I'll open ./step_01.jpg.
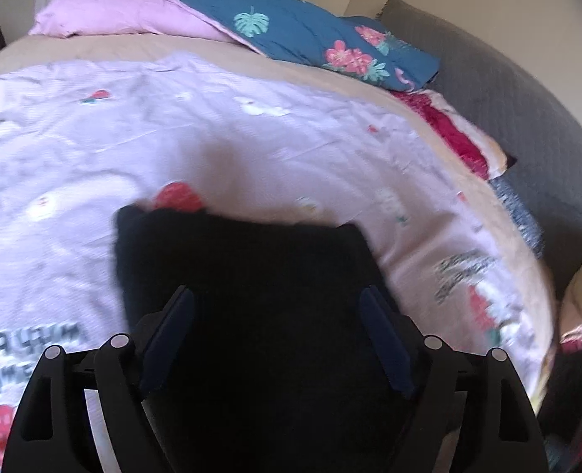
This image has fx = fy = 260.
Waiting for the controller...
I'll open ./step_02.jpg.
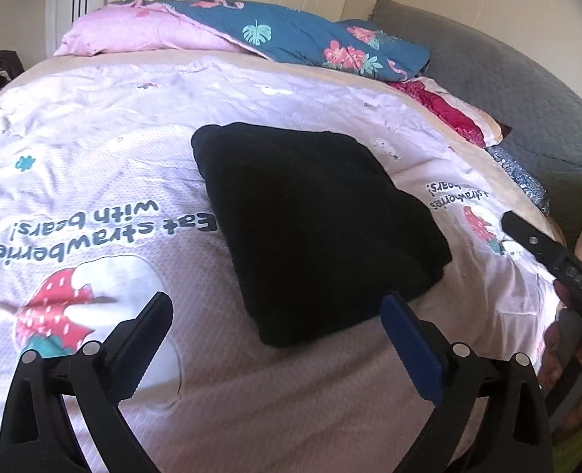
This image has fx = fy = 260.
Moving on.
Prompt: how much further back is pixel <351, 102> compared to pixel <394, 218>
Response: 35.8 cm.

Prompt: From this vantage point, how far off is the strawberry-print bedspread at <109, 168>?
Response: 24.5 cm.

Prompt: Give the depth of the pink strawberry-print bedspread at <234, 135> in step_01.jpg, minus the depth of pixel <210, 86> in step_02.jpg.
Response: -12.6 cm.

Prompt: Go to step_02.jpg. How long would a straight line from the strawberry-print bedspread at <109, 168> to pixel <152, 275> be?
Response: 16.3 cm.

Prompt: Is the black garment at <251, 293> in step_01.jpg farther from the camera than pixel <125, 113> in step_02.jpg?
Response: No.

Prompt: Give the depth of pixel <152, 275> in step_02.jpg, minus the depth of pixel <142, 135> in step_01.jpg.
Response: -7.5 cm.

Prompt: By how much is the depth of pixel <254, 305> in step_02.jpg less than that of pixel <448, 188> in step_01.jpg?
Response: 30.1 cm.

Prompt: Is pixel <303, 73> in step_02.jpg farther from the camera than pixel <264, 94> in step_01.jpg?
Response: Yes.

